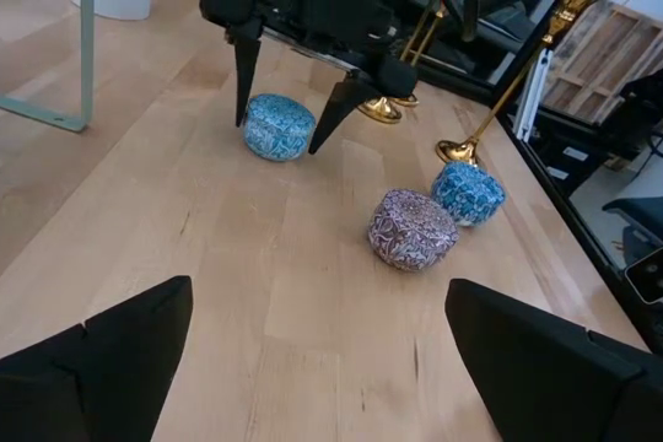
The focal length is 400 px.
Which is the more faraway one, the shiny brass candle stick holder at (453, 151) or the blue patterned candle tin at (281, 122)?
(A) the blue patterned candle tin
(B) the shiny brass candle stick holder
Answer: (B)
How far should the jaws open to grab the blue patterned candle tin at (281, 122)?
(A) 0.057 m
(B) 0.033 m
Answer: (A)
